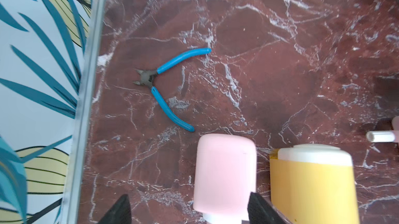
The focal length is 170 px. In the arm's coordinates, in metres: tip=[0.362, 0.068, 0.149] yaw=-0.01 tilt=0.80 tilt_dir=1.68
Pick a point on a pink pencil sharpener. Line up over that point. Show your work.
Pink pencil sharpener: at (223, 175)
Spot straight below the gripper: (198, 186)
Error right in the picture ≈ 0.022 m
Error up in the picture ≈ 0.007 m
Picture right, in the arm's axes = (cos(yaw), sin(yaw)) = (cos(-0.01), sin(-0.01)) = (1.000, -0.010)
Picture up, in the arm's axes = (-sin(yaw), cos(yaw)) = (0.010, 1.000)
Move = error right · picture right + error up · picture up = 0.022 · (1.000, -0.010) + 0.007 · (0.010, 1.000) = (0.022, 0.007) m
Goal = tip + move = (0.362, 0.068) + (0.022, 0.007) = (0.384, 0.075) m
Distance to move = √(0.022² + 0.007²) = 0.023 m
Already lined up (within 0.02 m)? 0.023 ≥ 0.02, so no
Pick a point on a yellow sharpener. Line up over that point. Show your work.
Yellow sharpener: at (312, 189)
Spot straight below the gripper: (198, 186)
Error right in the picture ≈ 0.090 m
Error up in the picture ≈ -0.001 m
Picture right, in the arm's axes = (cos(yaw), sin(yaw)) = (cos(-0.01), sin(-0.01)) = (1.000, -0.010)
Picture up, in the arm's axes = (-sin(yaw), cos(yaw)) = (0.010, 1.000)
Move = error right · picture right + error up · picture up = 0.090 · (1.000, -0.010) + (-0.001) · (0.010, 1.000) = (0.090, -0.002) m
Goal = tip + move = (0.362, 0.068) + (0.090, -0.002) = (0.452, 0.066) m
Distance to move = √(0.090² + (-0.002)²) = 0.090 m
Already lined up (within 0.02 m)? 0.090 ≥ 0.02, so no
